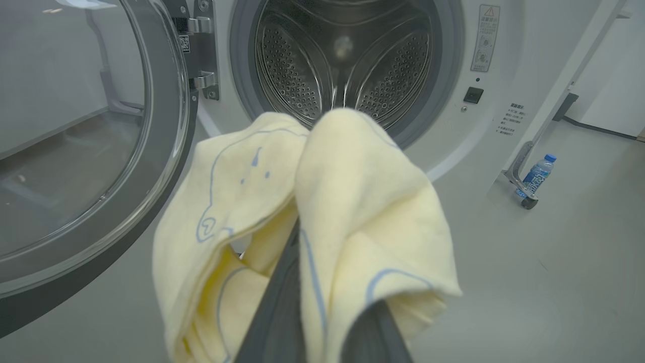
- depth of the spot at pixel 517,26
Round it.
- 29 cm
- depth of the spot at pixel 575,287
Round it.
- 67 cm
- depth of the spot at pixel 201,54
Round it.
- 34 cm
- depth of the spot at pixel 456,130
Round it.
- 38 cm
